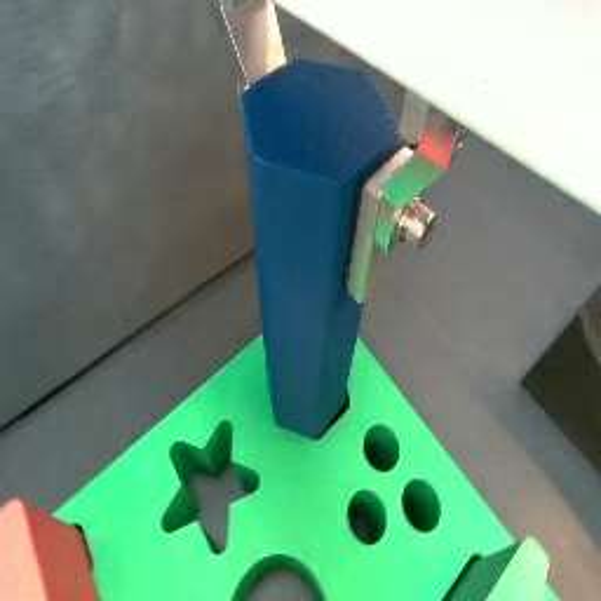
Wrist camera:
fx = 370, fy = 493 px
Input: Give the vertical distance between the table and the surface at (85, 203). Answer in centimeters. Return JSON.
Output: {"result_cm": 7.1}
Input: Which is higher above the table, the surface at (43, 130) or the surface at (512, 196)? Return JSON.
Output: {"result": "surface at (43, 130)"}
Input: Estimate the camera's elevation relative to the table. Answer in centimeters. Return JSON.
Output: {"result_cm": 26.8}
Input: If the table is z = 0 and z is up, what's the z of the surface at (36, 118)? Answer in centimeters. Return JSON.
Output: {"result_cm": 11.0}
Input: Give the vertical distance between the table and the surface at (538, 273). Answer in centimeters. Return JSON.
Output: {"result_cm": 0.0}
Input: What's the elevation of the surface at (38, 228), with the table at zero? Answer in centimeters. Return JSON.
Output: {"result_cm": 7.1}
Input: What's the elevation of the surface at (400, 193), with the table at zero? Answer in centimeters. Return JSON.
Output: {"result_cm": 19.6}
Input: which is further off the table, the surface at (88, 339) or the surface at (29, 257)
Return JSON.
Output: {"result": "surface at (29, 257)"}
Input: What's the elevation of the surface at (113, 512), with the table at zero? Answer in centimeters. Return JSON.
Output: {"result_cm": 4.9}
